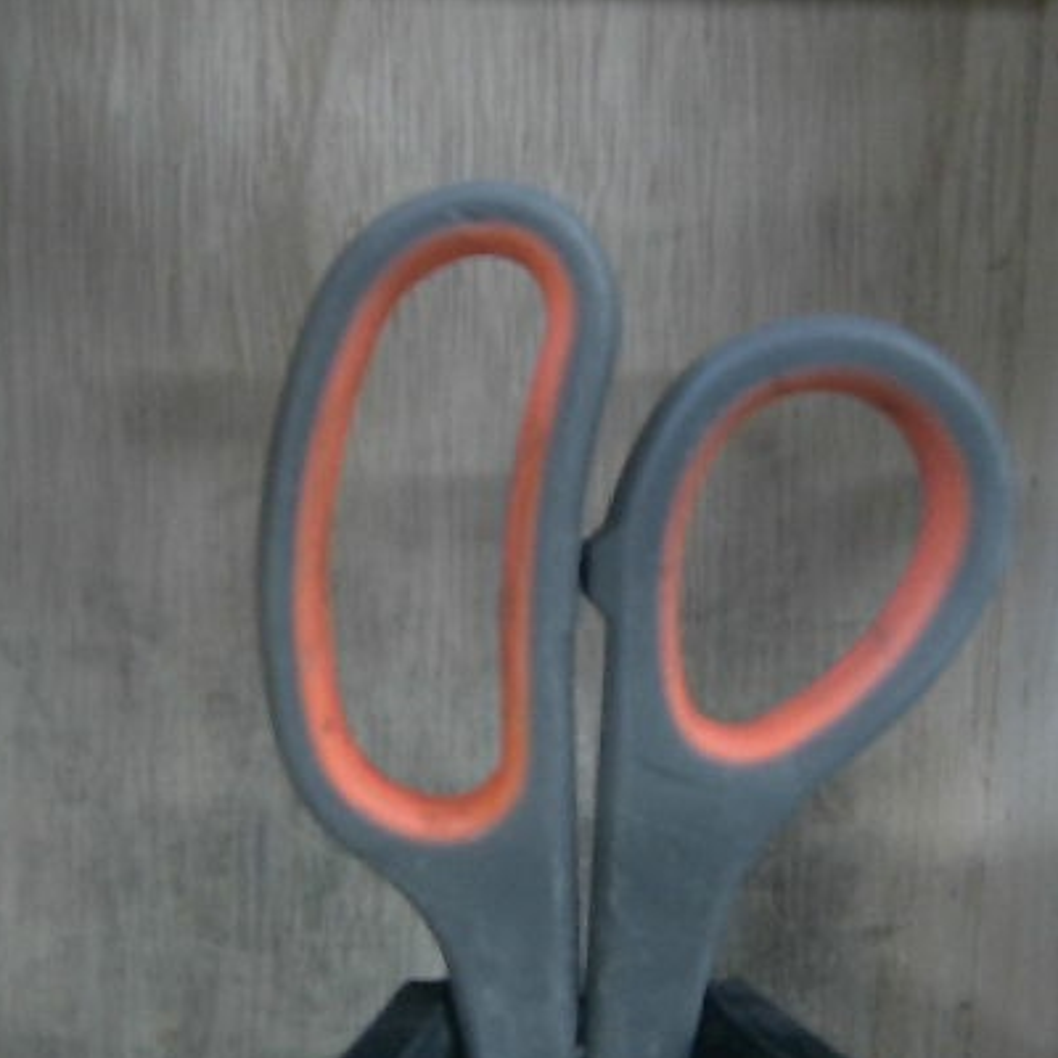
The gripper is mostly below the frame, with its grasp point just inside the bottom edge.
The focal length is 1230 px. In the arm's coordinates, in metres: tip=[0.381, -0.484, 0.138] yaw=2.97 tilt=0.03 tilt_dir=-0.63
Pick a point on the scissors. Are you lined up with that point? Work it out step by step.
Scissors: pixel (514, 908)
Where the gripper would land: (570, 1033)
Gap right in the picture: about -0.007 m
Gap up in the picture: about 0.025 m
Picture right, in the arm's axes = (cos(yaw), sin(yaw)) = (cos(2.97), sin(2.97)) = (-0.985, 0.171)
Picture up, in the arm's axes = (-sin(yaw), cos(yaw)) = (-0.171, -0.985)
Move = gap right * picture right + gap up * picture up = -0.007 * (-0.985, 0.171) + 0.025 * (-0.171, -0.985) = (0.003, -0.026) m
New position = tip + move = (0.381, -0.484) + (0.003, -0.026) = (0.384, -0.510) m
Length of the move = sqrt(0.003^2 + (-0.026)^2) = 0.026 m
Lined up (within 0.02 m)? 0.026 >= 0.02, so no
